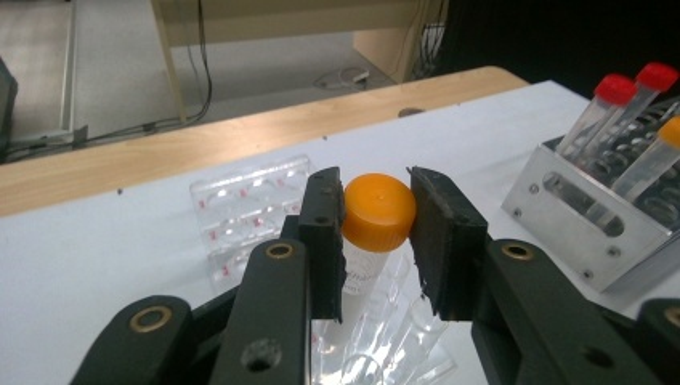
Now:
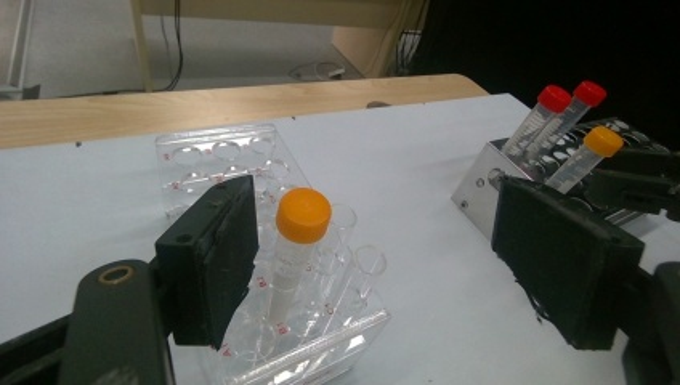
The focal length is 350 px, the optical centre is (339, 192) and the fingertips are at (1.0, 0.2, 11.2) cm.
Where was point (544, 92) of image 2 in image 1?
[602, 84]
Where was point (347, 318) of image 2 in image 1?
[411, 371]
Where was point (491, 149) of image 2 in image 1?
[544, 152]
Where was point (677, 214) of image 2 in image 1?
out of view
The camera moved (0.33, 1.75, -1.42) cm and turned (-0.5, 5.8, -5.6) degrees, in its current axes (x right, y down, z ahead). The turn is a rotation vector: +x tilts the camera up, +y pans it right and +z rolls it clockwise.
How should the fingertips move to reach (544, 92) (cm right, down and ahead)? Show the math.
Same point in image 1: (602, 84)
Lens distortion: small
Corrected for the turn = (602, 84) rotated by (0.5, -5.8, 5.6) degrees = (559, 111)
Disparity in y = 111 − 92 = 19 px
Pixels from centre = 111 − 192 = -81 px
Depth = (focal length × move down − pixels from centre × move ahead) / disparity = (350 × 1.75 − (-81) × (-1.42)) / 19 = (612.5 − 115.02) / 19 = 497.48 / 19 = 26.2 cm
Right of the camera ≈ 15.5 cm
Down from the camera ≈ -7.6 cm
From the fingertips = (right, down, depth) − fingertips = (15.5, -7.6, 26.2) − (1.0, 0.2, 11.2) = (14.5, -7.8, 15.0) cm
Between the fingers? no
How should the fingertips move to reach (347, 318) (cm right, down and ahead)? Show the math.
Same point in image 1: (411, 371)
Lens distortion: small
Corrected for the turn = (411, 371) rotated by (0.5, -5.8, 5.6) degrees = (357, 369)
Disparity in y = 369 − 318 = 51 px
Pixels from centre = 369 − 192 = 177 px
Depth = (focal length × move down − pixels from centre × move ahead) / disparity = (350 × 1.75 − 177 × (-1.42)) / 51 = (612.5 − (-251.34)) / 51 = 863.84 / 51 = 16.9 cm
Right of the camera = (x − centre x) × depth / focal length = (347 − 339) × 16.9 / 350 = 0.4 cm
Down from the camera = (y − centre y) × depth / focal length = (318 − 192) × 16.9 / 350 = 6.1 cm
From the fingertips = (right, down, depth) − fingertips = (0.4, 6.1, 16.9) − (1.0, 0.2, 11.2) = (-0.6, 5.9, 5.7) cm
Between the fingers? no
